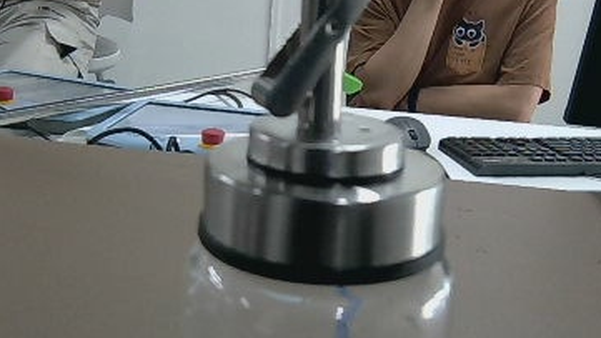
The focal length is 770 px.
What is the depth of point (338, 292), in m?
0.143
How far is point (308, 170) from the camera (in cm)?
14.7
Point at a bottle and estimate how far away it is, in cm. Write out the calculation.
Position in the image: (317, 318)
Edges: (193, 246), (443, 250)
Size in the image = sqrt((443 - 193)^2 + (250 - 246)^2) = 250 px
True size: about 5.1 cm
Distance = focal length * true size / size in the image = 770 * 5.1 / 250 = 15.7 cm
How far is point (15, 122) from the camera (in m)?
1.030
